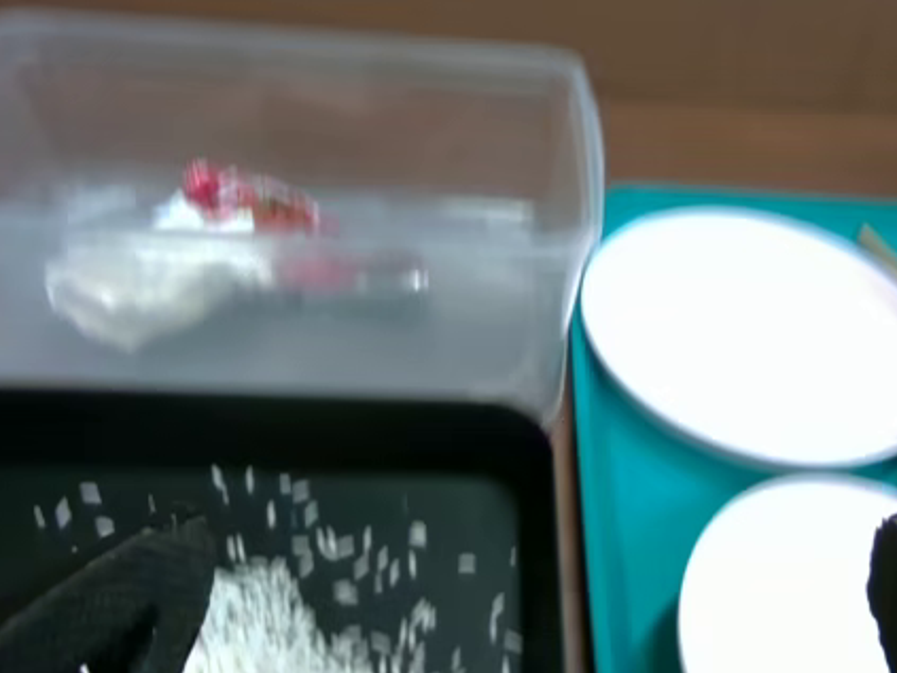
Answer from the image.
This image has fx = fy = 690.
Projected onto the approach axis, the distance from the fingertips to the small plate at pixel (x=777, y=349) comes to 24.0 cm.
With respect to the fingers, the small plate at pixel (x=777, y=349) is located on the right.
